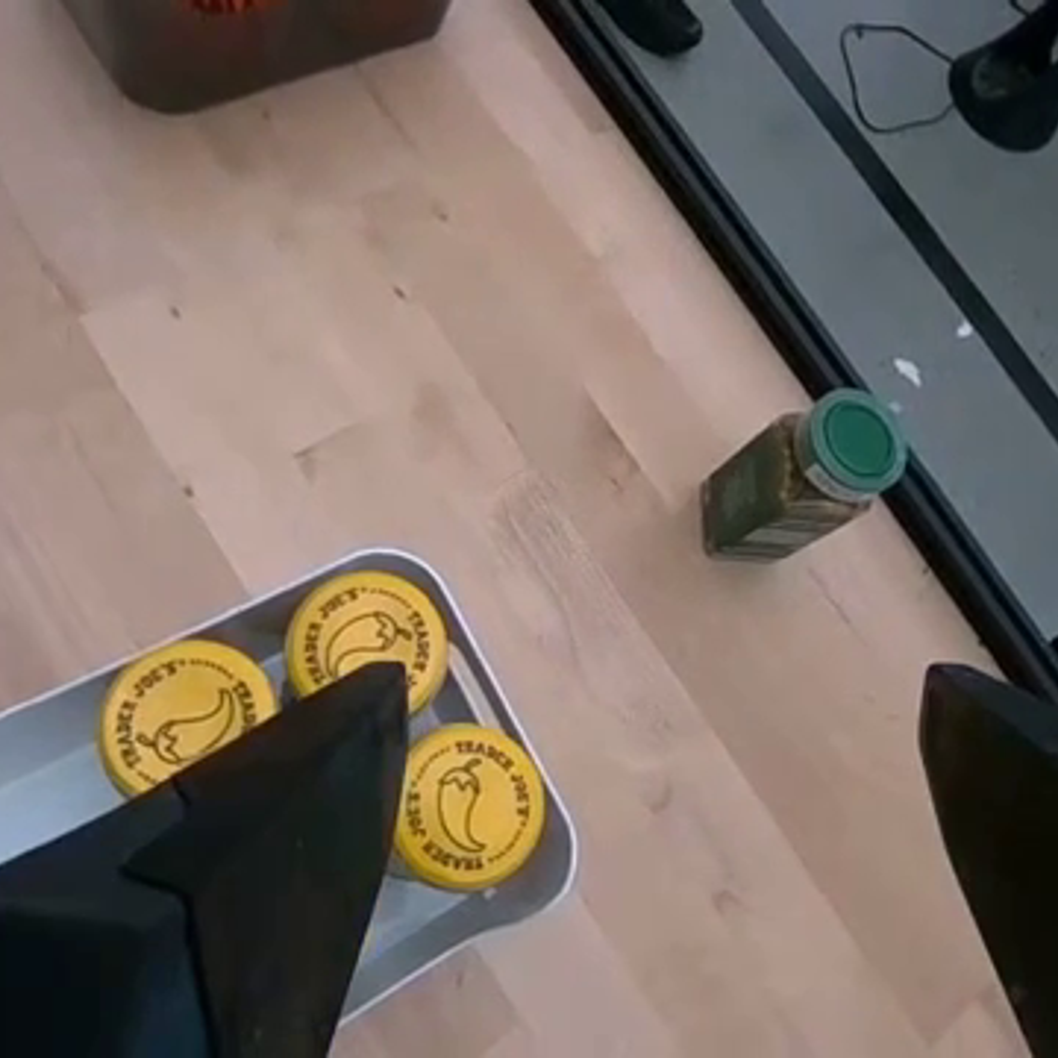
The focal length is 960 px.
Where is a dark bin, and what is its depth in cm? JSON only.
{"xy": [189, 54], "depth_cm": 42.4}
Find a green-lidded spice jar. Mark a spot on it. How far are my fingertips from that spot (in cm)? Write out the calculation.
Where the fingertips would meet: at (669, 699), depth ≈ 10.9 cm
Green-lidded spice jar: at (809, 474), depth ≈ 38.1 cm
Forward = object depth - fingertip depth = 38.1 - 10.9 = 27.2 cm
Right of the fingertips ≈ 8.2 cm
Down from the fingertips ≈ -4.3 cm
Straight-line distance = √(forward² + right² + down²) = √(27.2² + 8.2² + (-4.3)²) = 28.7 cm
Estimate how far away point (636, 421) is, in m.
0.477
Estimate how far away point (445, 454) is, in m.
0.441
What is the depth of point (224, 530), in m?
0.401
